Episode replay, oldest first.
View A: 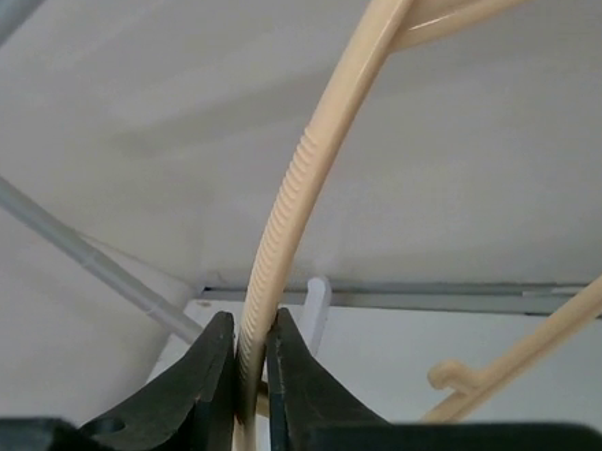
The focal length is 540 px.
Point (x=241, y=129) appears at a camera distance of 0.494 m.
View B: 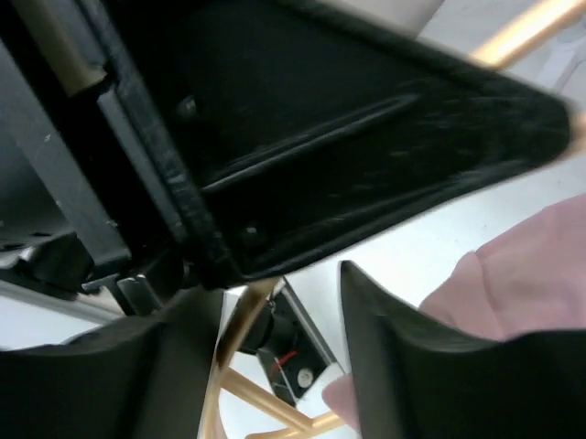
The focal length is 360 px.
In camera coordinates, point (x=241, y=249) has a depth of 0.079 m.
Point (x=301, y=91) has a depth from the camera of 0.074 m.
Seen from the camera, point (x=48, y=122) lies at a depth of 0.063 m.
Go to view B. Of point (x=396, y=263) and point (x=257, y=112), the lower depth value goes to point (x=257, y=112).
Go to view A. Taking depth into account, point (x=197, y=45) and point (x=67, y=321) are 0.595 m apart.
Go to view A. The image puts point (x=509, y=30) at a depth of 0.321 m.
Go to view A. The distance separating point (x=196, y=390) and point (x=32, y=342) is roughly 0.826 m.
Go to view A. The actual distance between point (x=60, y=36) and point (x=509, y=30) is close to 0.347 m.
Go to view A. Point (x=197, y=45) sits 0.412 m from the camera.
